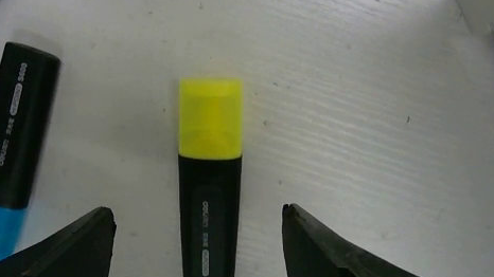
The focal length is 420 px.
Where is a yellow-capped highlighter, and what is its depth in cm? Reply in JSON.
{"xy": [211, 102], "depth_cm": 16.8}
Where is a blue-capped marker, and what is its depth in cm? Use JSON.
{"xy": [20, 109], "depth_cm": 17.8}
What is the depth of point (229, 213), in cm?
18.2
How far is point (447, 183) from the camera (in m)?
0.182
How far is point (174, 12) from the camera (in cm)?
17.3
